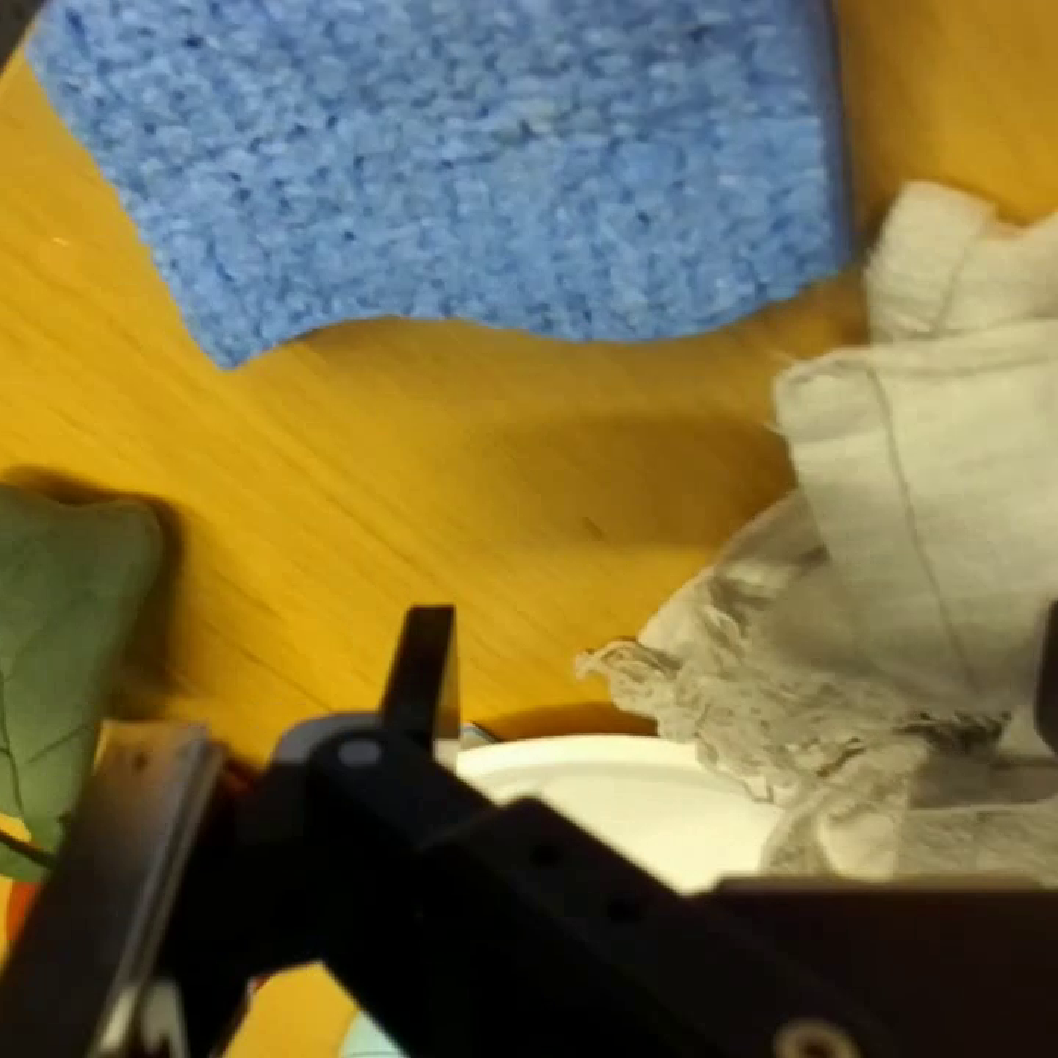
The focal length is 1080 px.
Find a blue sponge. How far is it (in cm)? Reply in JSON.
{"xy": [491, 160], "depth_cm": 16.0}
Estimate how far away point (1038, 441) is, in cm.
16.3
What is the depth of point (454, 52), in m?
0.150
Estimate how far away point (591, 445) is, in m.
0.221
